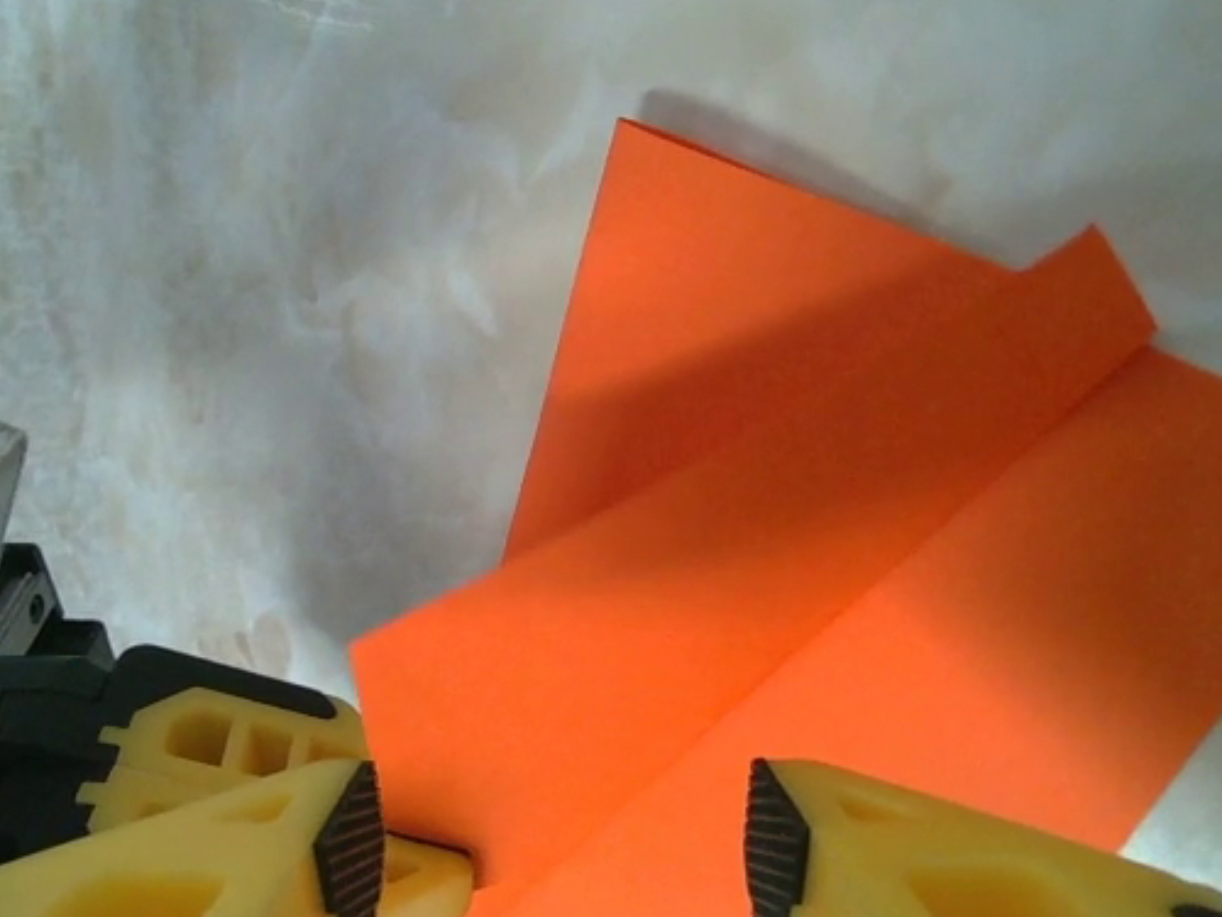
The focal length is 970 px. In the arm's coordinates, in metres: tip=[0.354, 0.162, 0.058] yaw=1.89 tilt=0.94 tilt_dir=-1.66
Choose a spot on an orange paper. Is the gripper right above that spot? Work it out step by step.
Orange paper: at (878, 558)
Spot straight below the gripper: (844, 694)
Gap right in the picture ≈ 0.006 m
Gap up in the picture ≈ 0.019 m
Picture right, in the arm's axes = (cos(yaw), sin(yaw)) = (cos(1.89), sin(1.89)) = (-0.314, 0.949)
Picture up, in the arm's axes = (-sin(yaw), cos(yaw)) = (-0.949, -0.314)
Move = gap right * picture right + gap up * picture up = 0.006 * (-0.314, 0.949) + 0.019 * (-0.949, -0.314) = (-0.020, 0.000) m
New position = tip + move = (0.354, 0.162) + (-0.020, 0.000) = (0.334, 0.162) m
Length of the move = sqrt((-0.020)^2 + 0.000^2) = 0.02000 m
Lined up (within 0.02 m)? 0.02000 >= 0.02, so no
